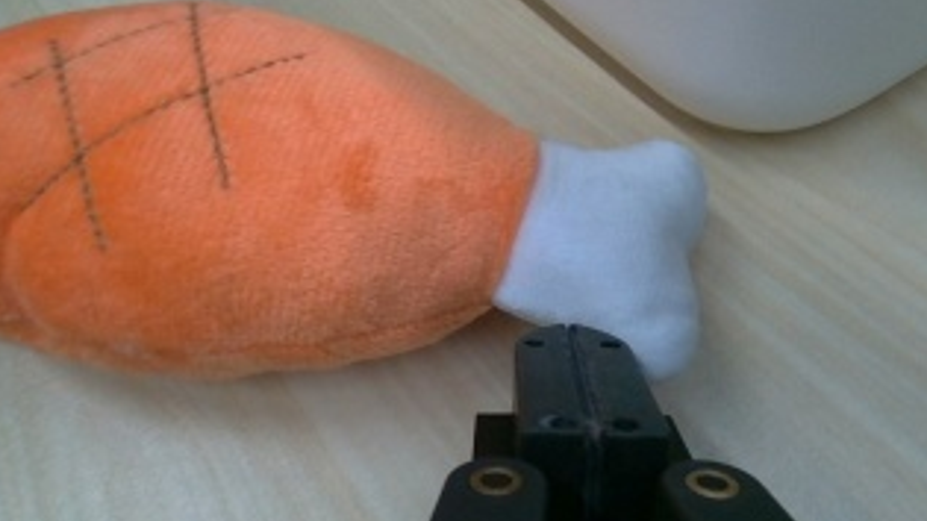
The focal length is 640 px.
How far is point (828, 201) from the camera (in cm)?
14.2
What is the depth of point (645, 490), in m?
0.074
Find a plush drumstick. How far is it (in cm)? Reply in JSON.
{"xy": [198, 192], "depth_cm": 9.9}
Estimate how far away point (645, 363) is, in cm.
9.6
